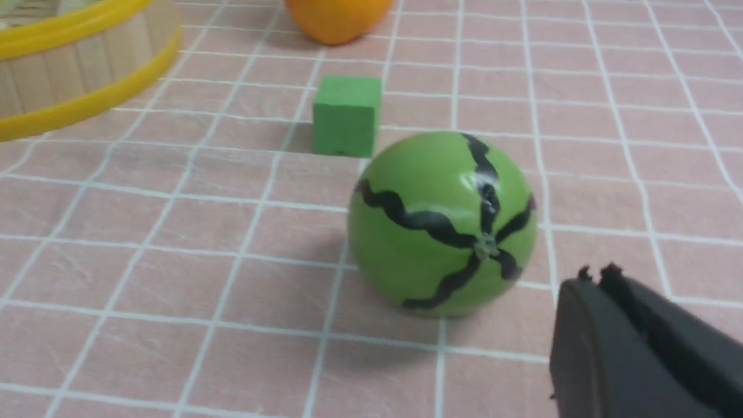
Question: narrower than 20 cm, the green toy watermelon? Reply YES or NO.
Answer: YES

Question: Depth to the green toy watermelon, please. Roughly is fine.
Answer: 23 cm

